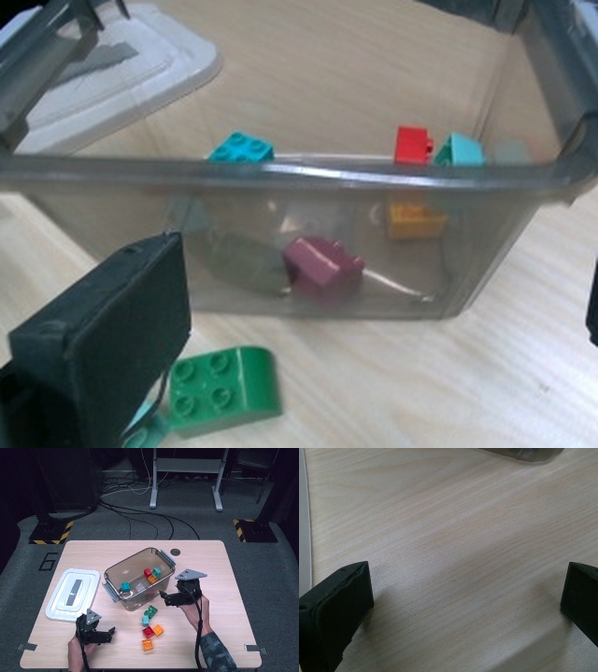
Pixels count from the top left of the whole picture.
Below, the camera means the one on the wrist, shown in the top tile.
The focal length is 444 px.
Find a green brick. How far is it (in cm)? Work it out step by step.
Pixel: (223, 385)
Endpoints: (171, 401), (275, 376)
Size in pixels = √((275 − 171)² + (401 − 376)²) = 107 px
True size ≈ 4.9 cm
Distance from the camera = focal length × true size ÷ size in pixels = 444 × 4.9 ÷ 107 = 20.3 cm
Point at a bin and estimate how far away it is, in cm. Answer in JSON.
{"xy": [584, 139], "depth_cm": 14.2}
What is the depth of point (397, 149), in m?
0.28
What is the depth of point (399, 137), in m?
0.28
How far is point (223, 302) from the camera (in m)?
0.23
